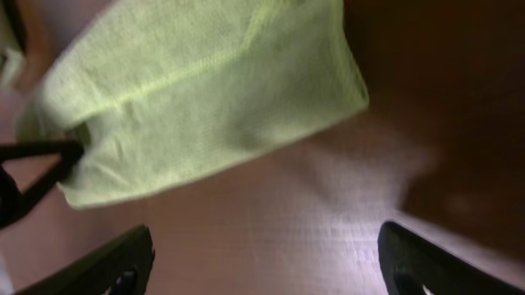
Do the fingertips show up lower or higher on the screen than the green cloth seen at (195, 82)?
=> Lower.
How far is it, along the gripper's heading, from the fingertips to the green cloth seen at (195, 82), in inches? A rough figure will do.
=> About 3 in.
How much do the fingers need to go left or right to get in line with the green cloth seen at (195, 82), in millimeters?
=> 35 mm left.
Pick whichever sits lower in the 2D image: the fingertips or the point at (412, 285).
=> The point at (412, 285).
